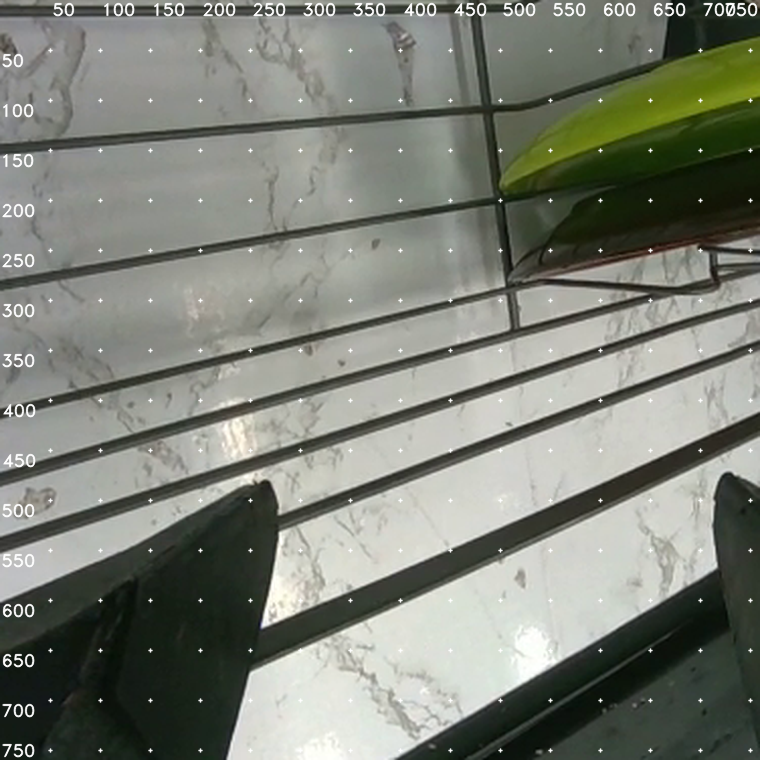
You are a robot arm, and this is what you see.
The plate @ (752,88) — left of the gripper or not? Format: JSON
{"result": false}

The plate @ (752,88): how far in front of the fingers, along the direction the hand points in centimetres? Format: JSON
{"result_cm": 9.1}

